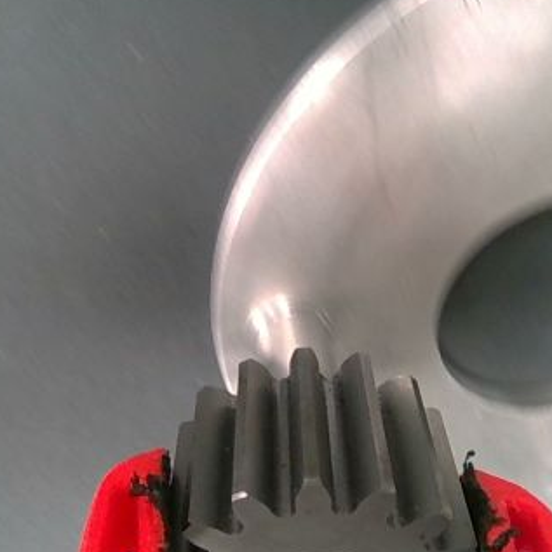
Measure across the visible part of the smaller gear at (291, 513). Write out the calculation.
Physical size ≈ 3.6 cm
Edge pixels: (180, 535), (458, 482)
Size in pixels = sqrt((458 - 180)^2 + (535 - 482)^2) = 283 px
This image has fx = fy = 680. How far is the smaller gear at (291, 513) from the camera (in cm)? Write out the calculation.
Distance from the camera = focal length * physical size / size in pixels = 680 * 3.6 / 283 = 8.7 cm
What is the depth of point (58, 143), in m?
0.121
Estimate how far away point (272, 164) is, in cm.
11.8
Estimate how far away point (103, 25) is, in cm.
11.1
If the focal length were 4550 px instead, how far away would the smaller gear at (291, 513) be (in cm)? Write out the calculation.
Distance from the camera = focal length * physical size / size in pixels = 4550 * 3.6 / 283 = 57.9 cm
